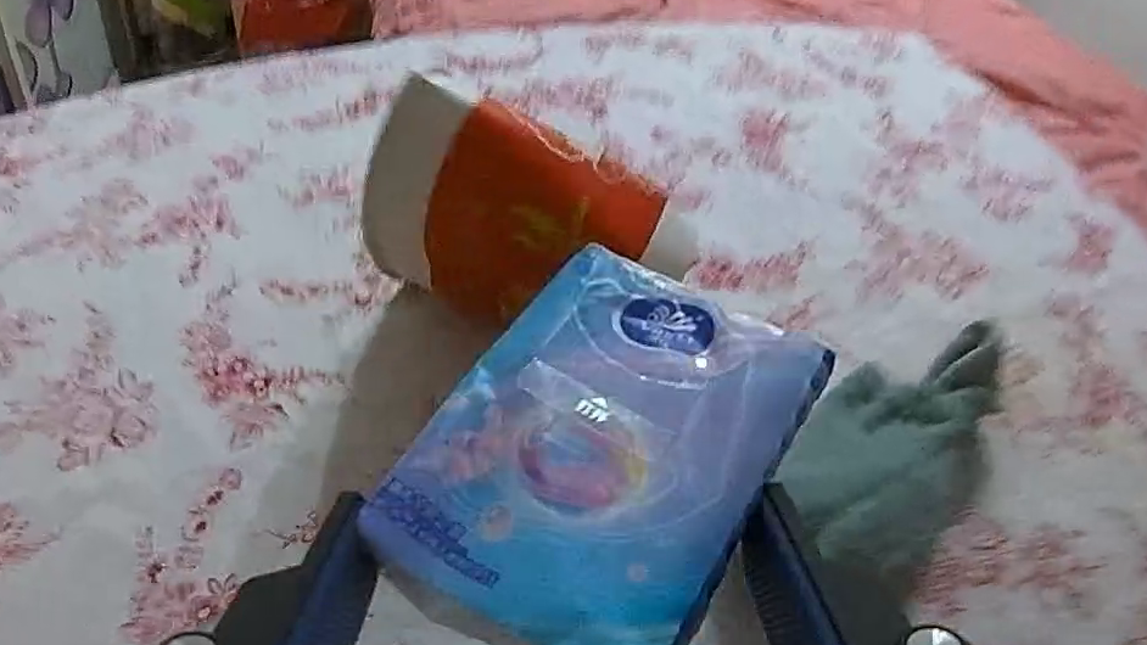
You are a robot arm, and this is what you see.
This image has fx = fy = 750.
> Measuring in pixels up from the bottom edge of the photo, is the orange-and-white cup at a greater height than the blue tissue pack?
yes
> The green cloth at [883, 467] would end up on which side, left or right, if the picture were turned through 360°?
right
